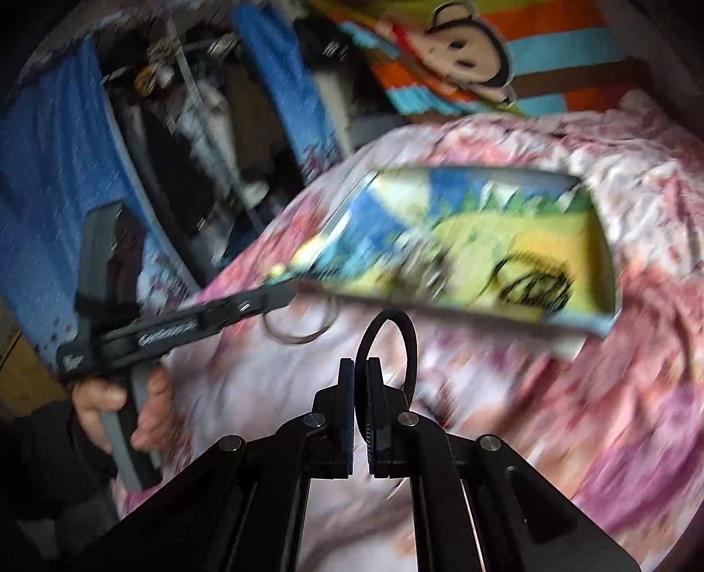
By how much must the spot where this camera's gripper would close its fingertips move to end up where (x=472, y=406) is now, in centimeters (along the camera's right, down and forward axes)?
(9.6, 5.2, 6.3)

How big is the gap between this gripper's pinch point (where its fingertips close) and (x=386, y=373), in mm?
116

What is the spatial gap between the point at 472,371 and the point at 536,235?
0.180m

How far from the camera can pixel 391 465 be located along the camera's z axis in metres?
0.062

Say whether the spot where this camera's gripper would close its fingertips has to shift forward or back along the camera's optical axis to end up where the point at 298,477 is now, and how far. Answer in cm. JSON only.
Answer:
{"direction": "back", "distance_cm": 7.7}

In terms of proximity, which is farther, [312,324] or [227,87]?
[227,87]

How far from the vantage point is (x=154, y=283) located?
0.733 metres

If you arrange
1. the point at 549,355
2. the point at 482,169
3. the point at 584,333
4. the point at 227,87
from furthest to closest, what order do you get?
the point at 227,87 > the point at 482,169 > the point at 549,355 > the point at 584,333

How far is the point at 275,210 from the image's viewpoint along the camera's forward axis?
127.8 cm

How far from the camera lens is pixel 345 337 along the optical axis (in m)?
0.268

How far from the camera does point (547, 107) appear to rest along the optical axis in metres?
0.839

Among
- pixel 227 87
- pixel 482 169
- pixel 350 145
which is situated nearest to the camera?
pixel 482 169

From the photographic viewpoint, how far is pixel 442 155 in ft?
1.463

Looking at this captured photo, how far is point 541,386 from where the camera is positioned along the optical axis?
169 mm

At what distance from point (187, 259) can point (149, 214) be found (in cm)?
21.5

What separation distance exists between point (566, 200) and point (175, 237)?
1023 mm

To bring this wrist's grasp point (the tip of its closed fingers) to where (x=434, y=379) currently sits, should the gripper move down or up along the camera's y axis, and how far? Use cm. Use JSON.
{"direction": "down", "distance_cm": 3.4}

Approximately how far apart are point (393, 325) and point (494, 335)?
0.317ft

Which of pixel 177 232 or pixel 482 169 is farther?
pixel 177 232

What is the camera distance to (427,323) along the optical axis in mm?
252

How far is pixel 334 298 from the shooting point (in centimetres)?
31.7

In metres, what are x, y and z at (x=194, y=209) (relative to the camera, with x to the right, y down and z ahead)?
(-0.579, -0.320, 0.827)

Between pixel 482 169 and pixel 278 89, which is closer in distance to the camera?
pixel 482 169

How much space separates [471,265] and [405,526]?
9.79 inches

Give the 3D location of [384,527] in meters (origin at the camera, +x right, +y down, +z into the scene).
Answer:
(0.019, 0.140, 0.119)

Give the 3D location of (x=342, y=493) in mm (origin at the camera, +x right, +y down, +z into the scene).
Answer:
(-8, 138, 154)

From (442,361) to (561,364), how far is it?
11.0 centimetres
